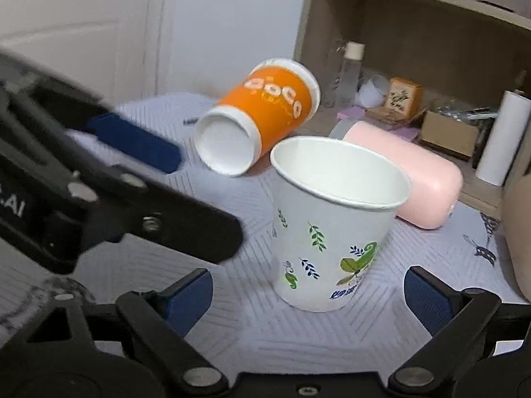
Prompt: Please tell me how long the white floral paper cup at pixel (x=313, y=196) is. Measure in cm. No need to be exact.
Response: 10

